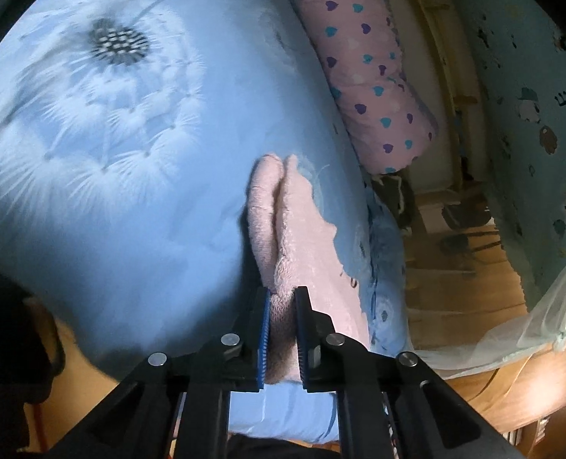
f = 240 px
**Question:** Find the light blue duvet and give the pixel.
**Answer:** x=129, y=205

